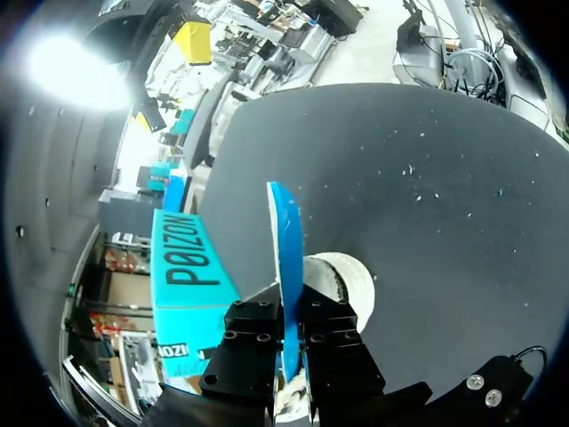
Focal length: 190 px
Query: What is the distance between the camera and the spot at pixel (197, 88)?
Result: Seen from the camera, the spot at pixel (197, 88) lies at a depth of 3.332 m.
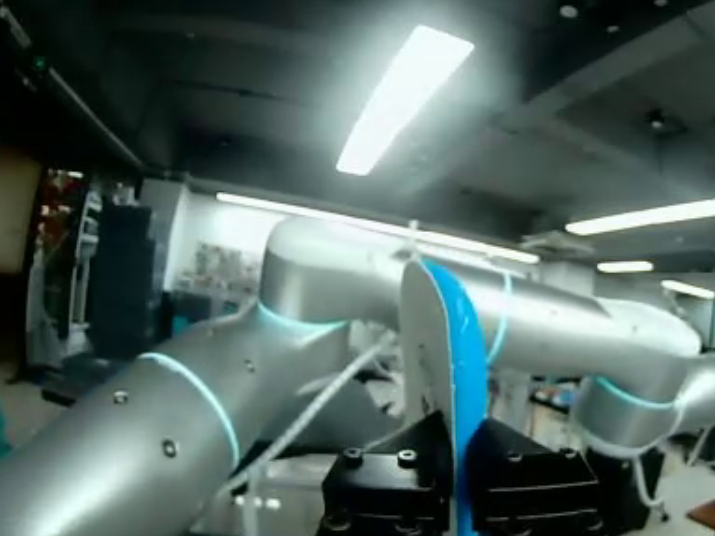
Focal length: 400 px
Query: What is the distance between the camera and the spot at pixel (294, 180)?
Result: Seen from the camera, the spot at pixel (294, 180) lies at a depth of 4.867 m.
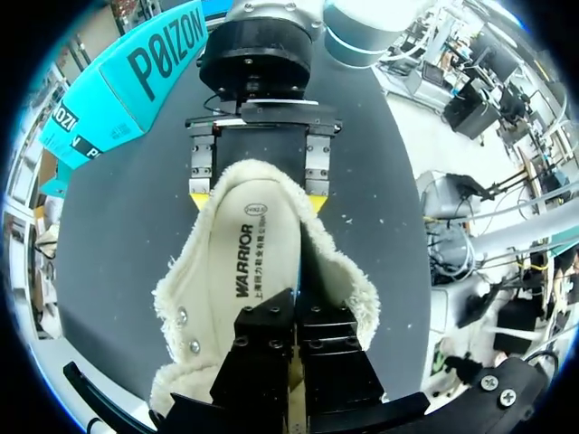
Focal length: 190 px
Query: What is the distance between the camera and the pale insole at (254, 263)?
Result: Seen from the camera, the pale insole at (254, 263) lies at a depth of 0.118 m.
